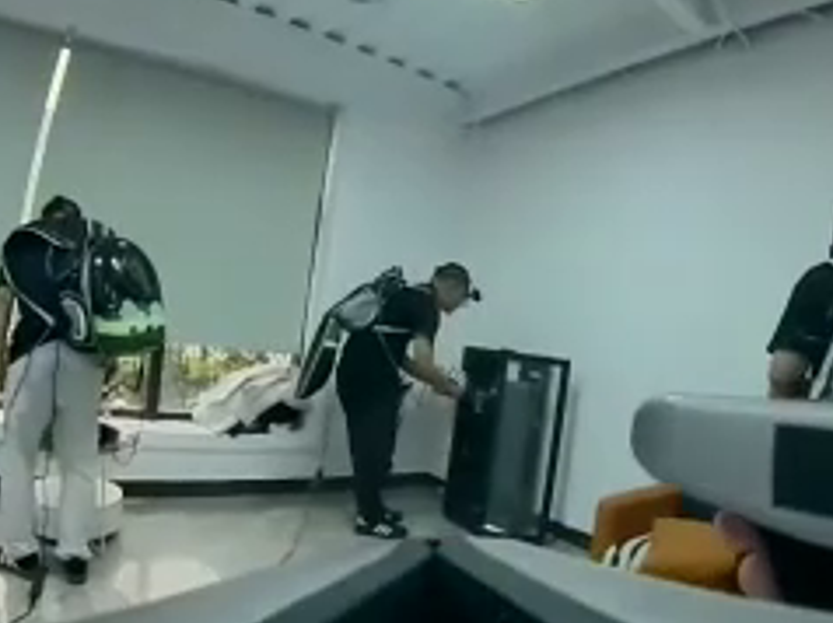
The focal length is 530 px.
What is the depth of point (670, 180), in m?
2.432
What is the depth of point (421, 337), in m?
2.618
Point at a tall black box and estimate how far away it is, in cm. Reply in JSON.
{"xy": [505, 435], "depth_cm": 264.4}
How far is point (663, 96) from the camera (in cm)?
250.1
